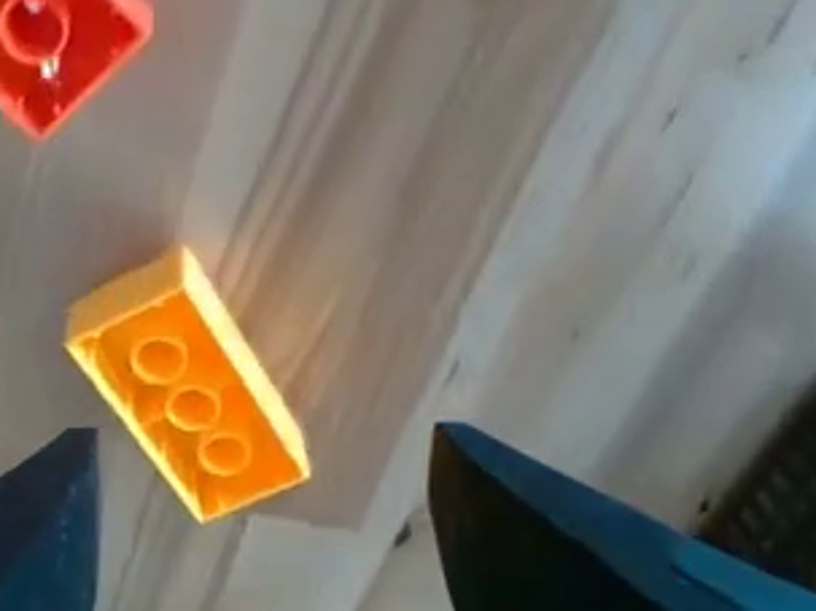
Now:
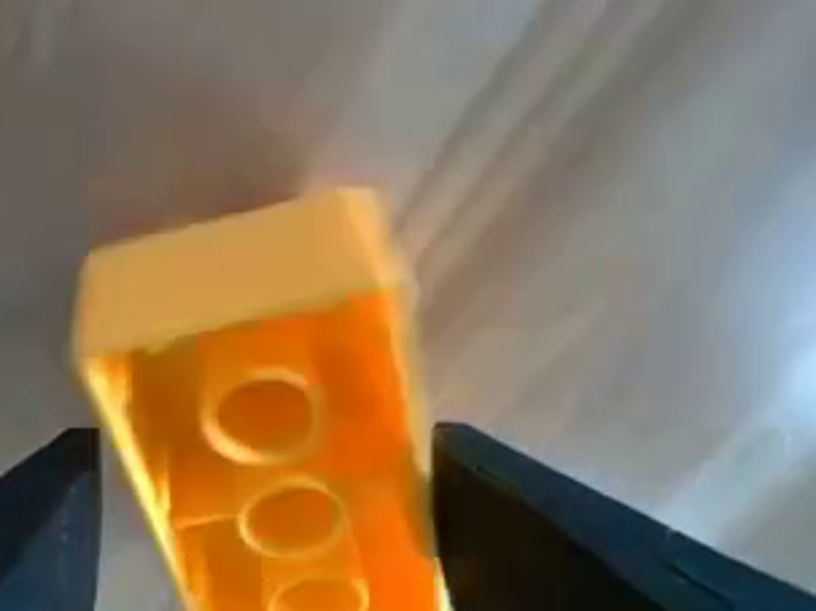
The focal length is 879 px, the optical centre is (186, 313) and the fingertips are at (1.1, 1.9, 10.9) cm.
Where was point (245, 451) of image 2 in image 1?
[157, 378]
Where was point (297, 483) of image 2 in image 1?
[186, 388]
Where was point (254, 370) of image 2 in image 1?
[146, 337]
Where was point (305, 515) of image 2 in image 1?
[198, 405]
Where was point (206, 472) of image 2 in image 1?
[145, 394]
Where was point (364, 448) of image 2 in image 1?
[211, 365]
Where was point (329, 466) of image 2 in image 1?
[198, 377]
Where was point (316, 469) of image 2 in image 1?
[193, 380]
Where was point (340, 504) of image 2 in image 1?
[212, 396]
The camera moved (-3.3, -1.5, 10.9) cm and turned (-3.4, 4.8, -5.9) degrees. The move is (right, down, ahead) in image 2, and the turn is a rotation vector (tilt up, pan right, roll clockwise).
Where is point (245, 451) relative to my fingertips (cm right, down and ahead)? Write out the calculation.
Match in image 1: (157, 378)
Lens distortion: small
Corrected for the turn = (157, 378) rotated by (3.4, -4.8, 5.9) degrees = (79, 319)
Disparity in x = 79 - 245 = -166 px
Pixels from centre = 79 - 186 = -107 px
Depth = (focal length * move right - pixels from centre * move ahead) / disparity = (879 * (-3.3) - (-107) * 10.9) / (-166) = (-2900.7 - (-1166.3)) / (-166) = -1734.4 / (-166) = 10.4 cm
Right of the camera = (x - centre x) * depth / focal length = (245 - 186) * 10.4 / 879 = 0.7 cm
Down from the camera = (y - centre y) * depth / focal length = (451 - 313) * 10.4 / 879 = 1.6 cm
From the fingertips = (right, down, depth) - fingertips = (0.7, 1.6, 10.4) - (1.1, 1.9, 10.9) = (-0.4, -0.3, -0.5) cm
Would the fingertips close on that exact spot? yes
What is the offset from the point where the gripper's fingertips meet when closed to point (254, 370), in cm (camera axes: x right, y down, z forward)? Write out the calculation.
Match in image 1: (146, 337)
Lens distortion: small
Corrected for the turn = (146, 337) rotated by (3.4, -4.8, 5.9) degrees = (72, 277)
Disparity in x = 72 - 254 = -182 px
Pixels from centre = 72 - 186 = -114 px
Depth = (focal length * move right - pixels from centre * move ahead) / disparity = (879 * (-3.3) - (-114) * 10.9) / (-182) = (-2900.7 - (-1242.6)) / (-182) = -1658.1 / (-182) = 9.1 cm
Right of the camera = (x - centre x) * depth / focal length = (254 - 186) * 9.1 / 879 = 0.7 cm
Down from the camera = (y - centre y) * depth / focal length = (370 - 313) * 9.1 / 879 = 0.6 cm
From the fingertips = (right, down, depth) - fingertips = (0.7, 0.6, 9.1) - (1.1, 1.9, 10.9) = (-0.4, -1.3, -1.8) cm
Would the fingertips close on that exact spot? no
